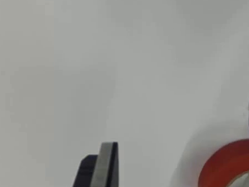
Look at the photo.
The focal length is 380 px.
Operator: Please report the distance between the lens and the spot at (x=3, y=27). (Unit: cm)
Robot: 21.8 cm
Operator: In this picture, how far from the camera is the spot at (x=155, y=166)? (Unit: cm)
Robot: 25.1 cm
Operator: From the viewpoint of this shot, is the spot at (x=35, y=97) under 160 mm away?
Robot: no
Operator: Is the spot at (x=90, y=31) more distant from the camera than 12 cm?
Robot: yes
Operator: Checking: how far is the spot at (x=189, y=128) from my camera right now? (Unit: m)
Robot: 0.243 m
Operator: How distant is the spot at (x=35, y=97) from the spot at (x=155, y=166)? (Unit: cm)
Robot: 9.0 cm
